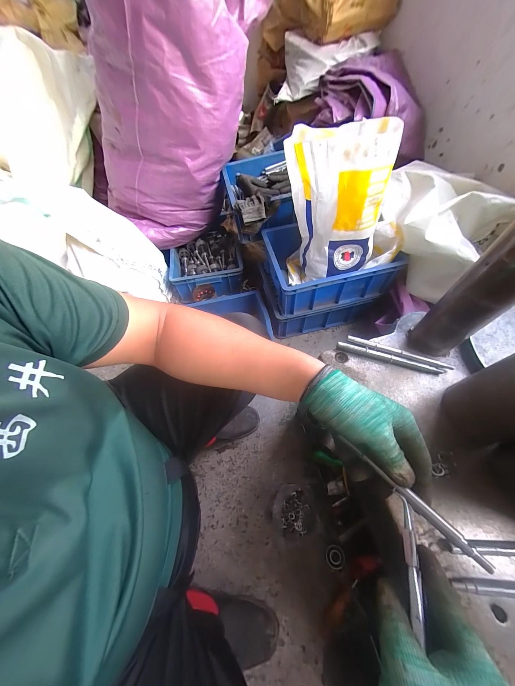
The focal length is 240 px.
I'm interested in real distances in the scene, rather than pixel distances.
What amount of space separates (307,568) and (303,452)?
265 millimetres

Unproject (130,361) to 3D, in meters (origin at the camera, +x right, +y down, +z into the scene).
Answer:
(-0.183, 0.027, 0.341)

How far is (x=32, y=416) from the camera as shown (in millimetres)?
193

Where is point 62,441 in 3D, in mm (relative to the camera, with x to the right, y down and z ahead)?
(-178, 90, 217)

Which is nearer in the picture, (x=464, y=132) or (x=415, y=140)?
(x=464, y=132)

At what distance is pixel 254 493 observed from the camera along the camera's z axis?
27.19 inches

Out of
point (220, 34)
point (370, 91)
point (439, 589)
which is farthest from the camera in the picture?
point (370, 91)

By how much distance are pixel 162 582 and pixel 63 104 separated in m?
1.569

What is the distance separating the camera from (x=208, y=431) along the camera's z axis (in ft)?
1.417

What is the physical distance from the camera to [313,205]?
25.69 inches

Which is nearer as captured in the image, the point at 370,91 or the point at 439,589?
the point at 439,589

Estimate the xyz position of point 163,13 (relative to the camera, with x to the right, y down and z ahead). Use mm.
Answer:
(-202, -706, 508)

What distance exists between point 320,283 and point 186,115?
58.2 cm

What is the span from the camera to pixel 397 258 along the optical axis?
2.338ft

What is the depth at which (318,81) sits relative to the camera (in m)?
0.856

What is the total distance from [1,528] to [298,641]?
736mm

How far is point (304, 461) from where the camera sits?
720mm

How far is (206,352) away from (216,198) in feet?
2.857

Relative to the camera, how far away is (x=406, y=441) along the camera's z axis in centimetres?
24.5

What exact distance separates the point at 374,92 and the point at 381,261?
47.1 centimetres

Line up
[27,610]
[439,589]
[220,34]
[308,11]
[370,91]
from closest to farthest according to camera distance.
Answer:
1. [27,610]
2. [439,589]
3. [220,34]
4. [370,91]
5. [308,11]

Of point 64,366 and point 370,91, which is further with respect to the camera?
point 370,91

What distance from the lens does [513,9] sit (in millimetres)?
581
